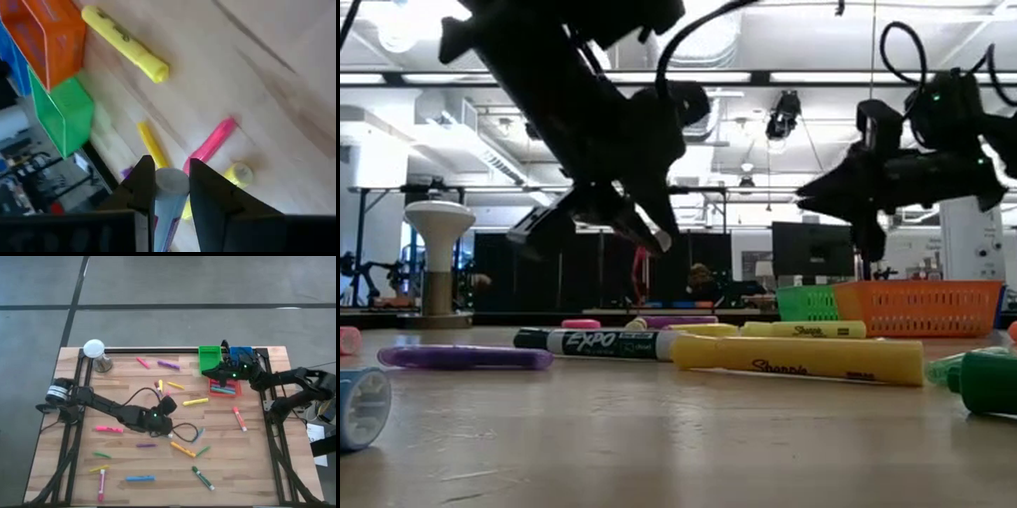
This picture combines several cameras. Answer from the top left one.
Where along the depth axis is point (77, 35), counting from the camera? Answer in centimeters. 26.5 centimeters.
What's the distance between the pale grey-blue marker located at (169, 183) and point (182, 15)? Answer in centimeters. 12.7 centimeters.
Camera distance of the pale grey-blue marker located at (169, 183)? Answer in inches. 3.8 inches.
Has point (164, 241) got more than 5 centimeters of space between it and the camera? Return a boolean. True
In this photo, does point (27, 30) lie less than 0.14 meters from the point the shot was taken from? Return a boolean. False
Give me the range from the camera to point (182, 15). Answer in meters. 0.167 meters.
